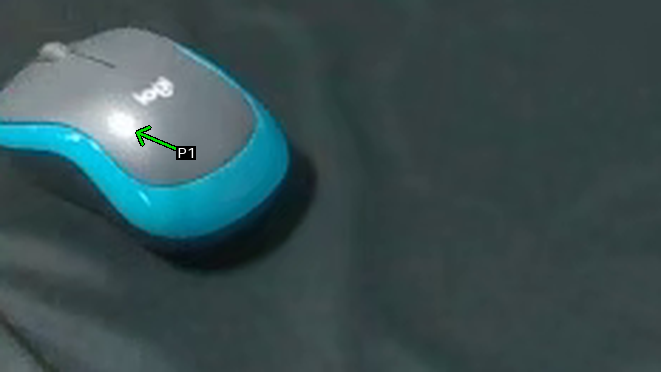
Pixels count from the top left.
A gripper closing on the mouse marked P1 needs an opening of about two inches.
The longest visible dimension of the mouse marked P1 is three inches.
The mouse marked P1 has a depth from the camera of eighteen inches.
